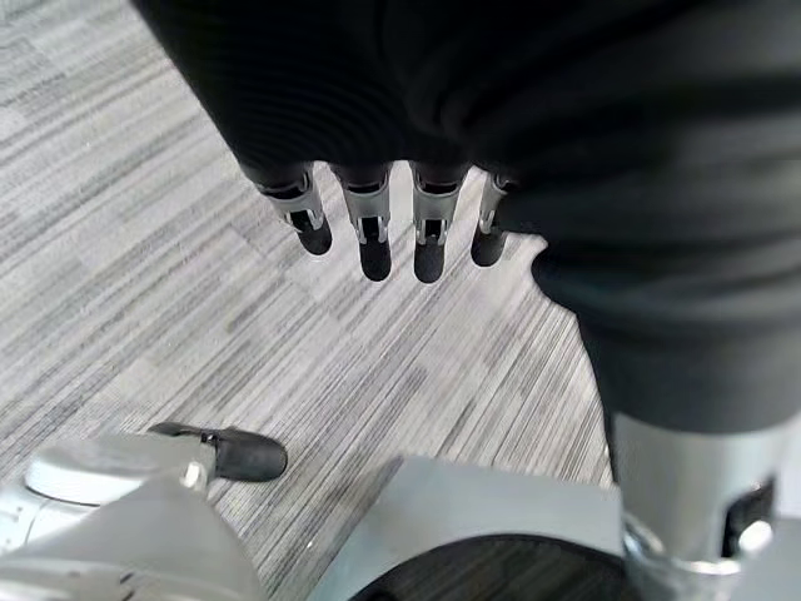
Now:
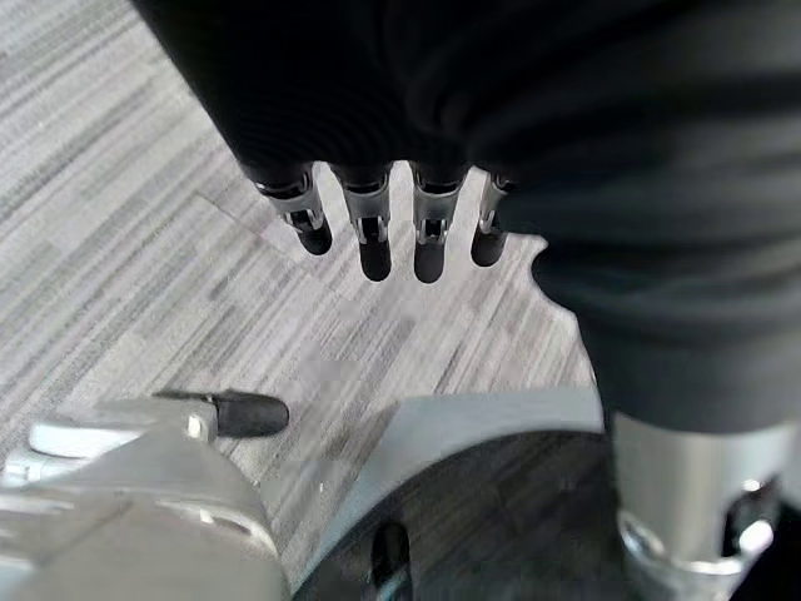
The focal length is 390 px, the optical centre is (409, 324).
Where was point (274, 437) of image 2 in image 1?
[269, 483]
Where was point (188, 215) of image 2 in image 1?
[217, 247]
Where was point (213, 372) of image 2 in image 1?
[218, 407]
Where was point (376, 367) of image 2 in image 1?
[383, 417]
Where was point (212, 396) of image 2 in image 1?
[212, 433]
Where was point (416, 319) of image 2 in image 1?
[429, 370]
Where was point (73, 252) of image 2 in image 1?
[100, 272]
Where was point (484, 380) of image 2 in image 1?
[492, 441]
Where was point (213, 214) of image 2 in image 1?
[242, 248]
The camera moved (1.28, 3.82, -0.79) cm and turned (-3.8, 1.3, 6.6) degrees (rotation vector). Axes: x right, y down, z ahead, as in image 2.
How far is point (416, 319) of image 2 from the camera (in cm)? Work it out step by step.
Match in image 1: (429, 370)
Lens distortion: small
With the camera's turn undone = (429, 370) rotated by (3.8, -1.3, -6.6) degrees = (424, 342)
Shift in y = 342 − 319 = 23 px
Pixels from centre = 342 − 324 = 18 px
Depth = (focal length × move down − pixels from centre × move ahead) ÷ shift = (390 × 3.82 − 18 × (-0.79)) ÷ 23 = (1489.8 − (-14.22)) ÷ 23 = 1504.02 ÷ 23 = 65.4 cm
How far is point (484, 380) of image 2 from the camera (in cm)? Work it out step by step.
Match in image 1: (492, 441)
Lens distortion: small
With the camera's turn undone = (492, 441) rotated by (3.8, -1.3, -6.6) degrees = (493, 403)
Shift in y = 403 − 380 = 23 px
Pixels from centre = 403 − 324 = 79 px
Depth = (focal length × move down − pixels from centre × move ahead) ÷ shift = (390 × 3.82 − 79 × (-0.79)) ÷ 23 = (1489.8 − (-62.41)) ÷ 23 = 1552.21 ÷ 23 = 67.5 cm
